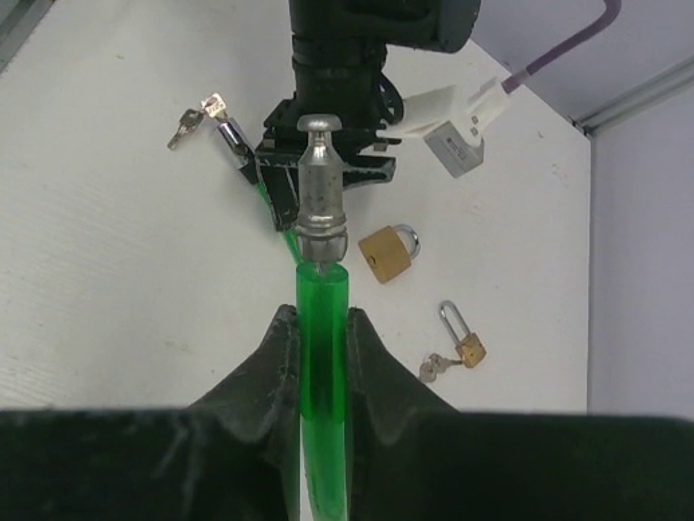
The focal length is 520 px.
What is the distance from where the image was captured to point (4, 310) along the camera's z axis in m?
0.335

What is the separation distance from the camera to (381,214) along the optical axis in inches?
21.52

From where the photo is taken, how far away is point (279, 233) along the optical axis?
1.543 feet

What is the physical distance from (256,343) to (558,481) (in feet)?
1.347

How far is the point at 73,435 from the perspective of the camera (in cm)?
3.4

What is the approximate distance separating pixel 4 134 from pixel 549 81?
79.4 cm

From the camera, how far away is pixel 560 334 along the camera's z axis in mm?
665

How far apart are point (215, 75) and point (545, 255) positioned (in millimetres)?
470

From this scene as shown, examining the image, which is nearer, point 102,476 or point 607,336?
point 102,476

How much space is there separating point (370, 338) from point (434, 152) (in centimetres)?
27.6

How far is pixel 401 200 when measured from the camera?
0.570 meters

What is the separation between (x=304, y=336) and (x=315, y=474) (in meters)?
0.038

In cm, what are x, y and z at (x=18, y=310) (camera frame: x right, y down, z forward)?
(-22.0, 3.3, 33.9)

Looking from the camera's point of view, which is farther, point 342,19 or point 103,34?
point 103,34

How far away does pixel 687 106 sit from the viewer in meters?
0.767

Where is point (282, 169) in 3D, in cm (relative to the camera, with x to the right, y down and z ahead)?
(-4.9, -6.9, 39.3)

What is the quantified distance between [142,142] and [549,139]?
23.57 inches

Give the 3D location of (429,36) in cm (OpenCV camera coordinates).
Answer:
(4.6, -12.4, 29.0)

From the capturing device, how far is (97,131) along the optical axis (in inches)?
15.81

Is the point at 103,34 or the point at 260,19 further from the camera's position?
the point at 260,19

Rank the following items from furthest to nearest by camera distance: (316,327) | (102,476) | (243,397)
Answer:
1. (316,327)
2. (243,397)
3. (102,476)

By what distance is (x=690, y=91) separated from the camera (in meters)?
0.774

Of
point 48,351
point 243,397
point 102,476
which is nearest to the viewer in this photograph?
point 102,476
